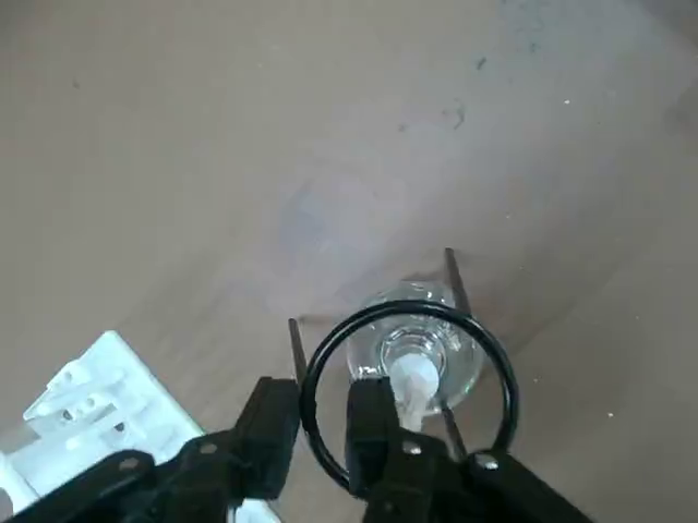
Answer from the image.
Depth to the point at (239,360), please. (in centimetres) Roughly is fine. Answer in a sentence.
Along the camera's viewing axis, the point at (239,360) is 30 centimeters out.

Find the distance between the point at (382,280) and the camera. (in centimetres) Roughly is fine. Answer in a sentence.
The estimated depth of the point at (382,280) from the camera is 28 centimeters.

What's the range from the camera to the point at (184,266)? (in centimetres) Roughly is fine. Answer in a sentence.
From the lens, the point at (184,266) is about 30 centimeters away.

